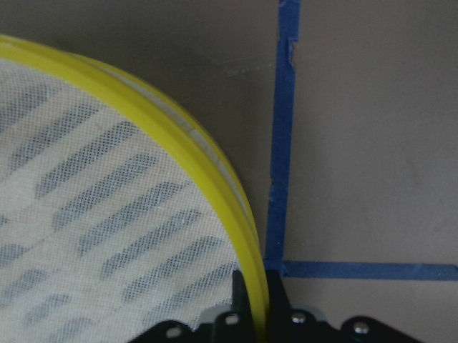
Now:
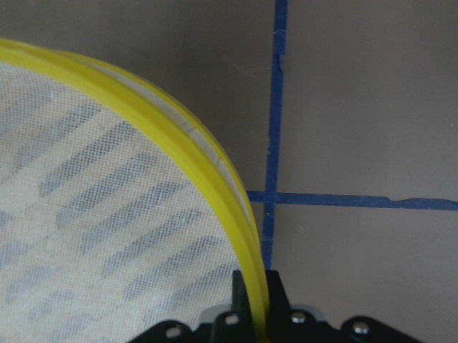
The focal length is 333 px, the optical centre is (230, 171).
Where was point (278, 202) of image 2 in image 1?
[287, 276]
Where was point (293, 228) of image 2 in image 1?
hidden
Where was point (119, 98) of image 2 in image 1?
moved
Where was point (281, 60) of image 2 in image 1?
[290, 51]
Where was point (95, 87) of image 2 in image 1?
moved
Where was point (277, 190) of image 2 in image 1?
[285, 258]
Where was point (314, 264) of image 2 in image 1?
out of view
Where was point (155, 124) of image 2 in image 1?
moved
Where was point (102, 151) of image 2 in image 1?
moved
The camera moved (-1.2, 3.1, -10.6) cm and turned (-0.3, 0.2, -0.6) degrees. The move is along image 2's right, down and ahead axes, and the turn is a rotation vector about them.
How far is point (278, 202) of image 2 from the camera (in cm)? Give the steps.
In image 1: (287, 276)
Lens distortion: small
Without the rotation = (287, 276) rotated by (0.3, -0.2, 0.6) degrees = (285, 275)
Shift in y = 275 - 202 = 73 px
Pixels from centre = 275 - 171 = 104 px
Depth = (focal length * move down - pixels from centre * move ahead) / shift = (333 * 3.1 - 104 * (-10.6)) / 73 = (1032.3 - (-1102.4)) / 73 = 2134.7 / 73 = 29.2 cm
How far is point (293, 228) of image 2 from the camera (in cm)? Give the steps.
In image 1: hidden, so can't triangulate
Depth ≈ 29.6 cm
